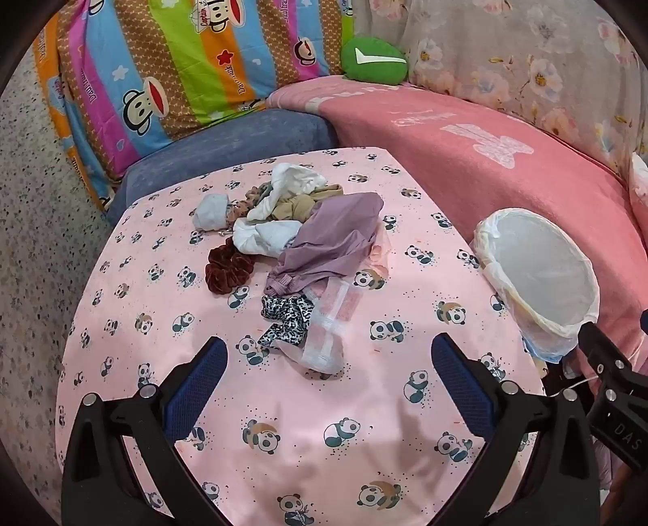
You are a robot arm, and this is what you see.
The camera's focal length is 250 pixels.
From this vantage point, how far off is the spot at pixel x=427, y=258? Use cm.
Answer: about 29.6 centimeters
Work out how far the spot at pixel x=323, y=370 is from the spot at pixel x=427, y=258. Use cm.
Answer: about 19.0 centimeters
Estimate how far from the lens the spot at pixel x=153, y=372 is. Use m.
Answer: about 0.213 meters
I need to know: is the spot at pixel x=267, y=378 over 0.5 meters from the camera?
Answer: no
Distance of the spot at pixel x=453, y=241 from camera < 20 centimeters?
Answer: no
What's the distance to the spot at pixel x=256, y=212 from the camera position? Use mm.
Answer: about 315 millimeters
